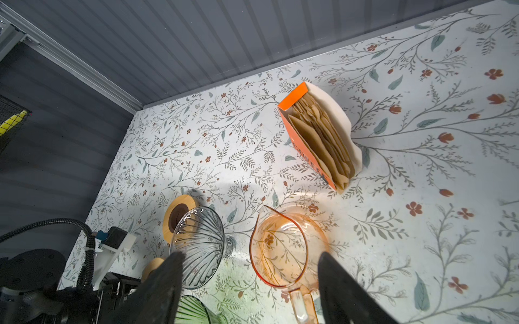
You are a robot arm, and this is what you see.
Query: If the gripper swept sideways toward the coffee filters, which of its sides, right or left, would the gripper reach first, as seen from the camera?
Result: left
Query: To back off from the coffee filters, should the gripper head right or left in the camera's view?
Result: left
